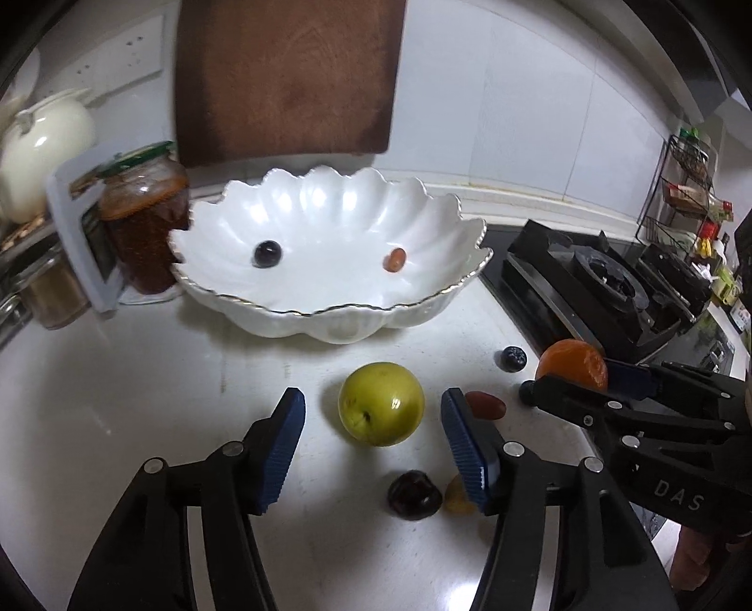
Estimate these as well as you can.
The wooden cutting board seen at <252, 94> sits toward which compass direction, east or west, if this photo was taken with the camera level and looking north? west
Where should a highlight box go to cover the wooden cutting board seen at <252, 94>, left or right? left
